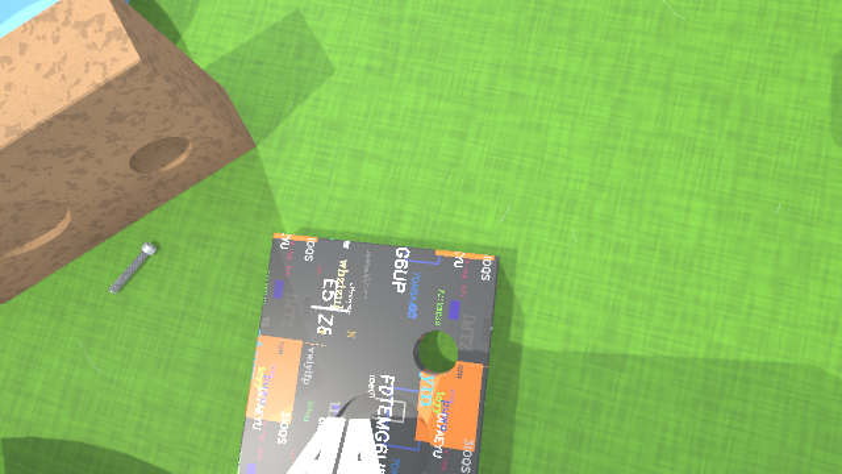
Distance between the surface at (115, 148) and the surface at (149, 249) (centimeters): 5
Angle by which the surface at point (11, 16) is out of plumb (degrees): 90
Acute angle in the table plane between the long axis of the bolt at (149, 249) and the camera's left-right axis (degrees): 49
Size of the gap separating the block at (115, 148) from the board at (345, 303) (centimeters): 4
